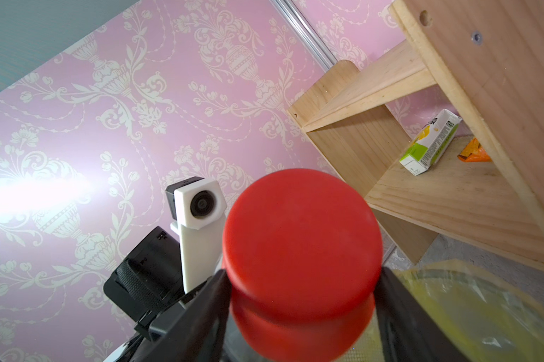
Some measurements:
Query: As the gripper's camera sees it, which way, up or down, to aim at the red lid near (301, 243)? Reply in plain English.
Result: The gripper should go up.
